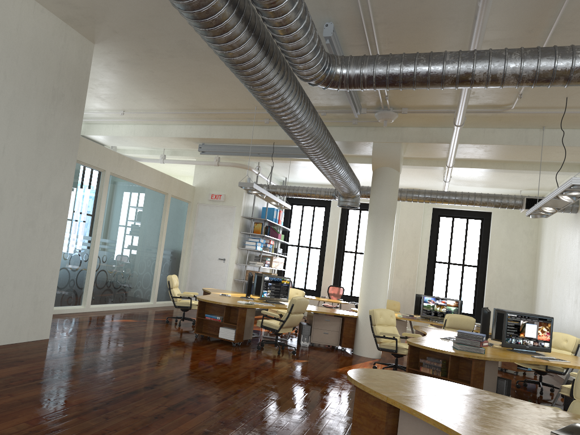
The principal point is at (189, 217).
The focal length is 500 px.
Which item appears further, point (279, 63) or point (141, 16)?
point (141, 16)

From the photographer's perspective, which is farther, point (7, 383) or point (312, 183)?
point (312, 183)

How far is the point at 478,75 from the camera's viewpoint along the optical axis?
457 centimetres

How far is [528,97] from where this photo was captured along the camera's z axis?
24.2 feet

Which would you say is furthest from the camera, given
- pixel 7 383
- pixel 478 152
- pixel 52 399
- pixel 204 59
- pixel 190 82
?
pixel 478 152

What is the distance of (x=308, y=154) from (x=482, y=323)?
357 centimetres

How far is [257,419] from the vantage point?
4818 millimetres

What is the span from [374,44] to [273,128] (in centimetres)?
433

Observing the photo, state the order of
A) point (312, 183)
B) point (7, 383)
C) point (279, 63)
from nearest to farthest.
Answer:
point (7, 383), point (279, 63), point (312, 183)

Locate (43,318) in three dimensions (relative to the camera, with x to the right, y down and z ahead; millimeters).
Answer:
(-2074, 1430, 7147)

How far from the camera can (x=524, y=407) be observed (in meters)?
3.46

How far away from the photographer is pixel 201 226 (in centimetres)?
1467

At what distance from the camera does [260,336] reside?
10.4 meters

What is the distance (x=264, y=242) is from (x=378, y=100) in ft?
22.4

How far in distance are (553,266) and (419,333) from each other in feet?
18.6

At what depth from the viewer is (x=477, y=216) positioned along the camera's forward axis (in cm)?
1512

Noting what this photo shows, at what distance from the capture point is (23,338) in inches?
268

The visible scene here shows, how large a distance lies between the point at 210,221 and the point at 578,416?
11.4 metres

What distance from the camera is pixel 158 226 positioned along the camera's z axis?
43.4 feet

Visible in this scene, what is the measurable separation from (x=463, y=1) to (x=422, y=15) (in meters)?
0.44

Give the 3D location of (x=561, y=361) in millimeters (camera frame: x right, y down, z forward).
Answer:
(4906, 1902, 6626)

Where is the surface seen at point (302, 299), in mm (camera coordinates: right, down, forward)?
(1948, 1420, 8654)

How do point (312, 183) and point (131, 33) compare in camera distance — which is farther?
point (312, 183)
